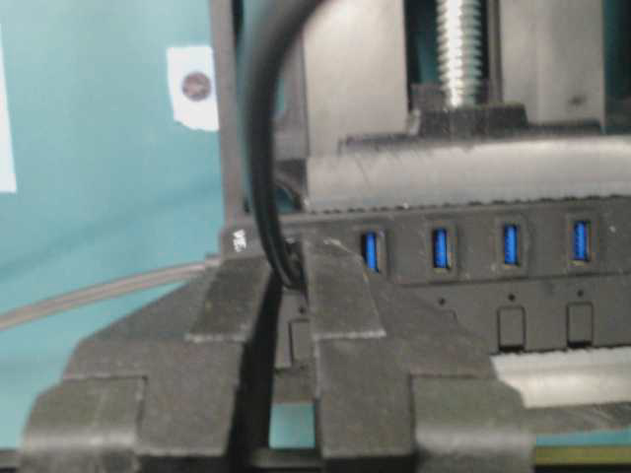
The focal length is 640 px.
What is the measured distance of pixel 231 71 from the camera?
205 millimetres

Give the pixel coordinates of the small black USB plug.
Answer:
(291,277)

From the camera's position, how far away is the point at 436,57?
0.215 m

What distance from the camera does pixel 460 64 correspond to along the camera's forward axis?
18.4 cm

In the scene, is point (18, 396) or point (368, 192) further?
point (18, 396)

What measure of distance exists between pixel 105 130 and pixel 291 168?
0.241 feet

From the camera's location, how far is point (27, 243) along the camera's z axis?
8.82 inches

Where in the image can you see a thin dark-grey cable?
[259, 129]

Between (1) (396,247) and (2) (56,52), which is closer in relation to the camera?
(1) (396,247)

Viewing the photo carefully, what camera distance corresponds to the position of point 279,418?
9.45 inches

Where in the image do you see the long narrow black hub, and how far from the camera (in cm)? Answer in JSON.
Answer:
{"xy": [463, 259], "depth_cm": 17.9}

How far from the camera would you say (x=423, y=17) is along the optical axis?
0.211 m

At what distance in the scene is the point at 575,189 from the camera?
0.178 m

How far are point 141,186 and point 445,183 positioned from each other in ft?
0.347

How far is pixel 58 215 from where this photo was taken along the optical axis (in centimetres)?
22.3

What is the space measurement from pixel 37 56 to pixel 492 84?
147 mm

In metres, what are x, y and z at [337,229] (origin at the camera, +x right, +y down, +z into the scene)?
(0.007, -0.004, 0.178)

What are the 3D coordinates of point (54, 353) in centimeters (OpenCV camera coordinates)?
(-9.3, 4.0, 23.2)
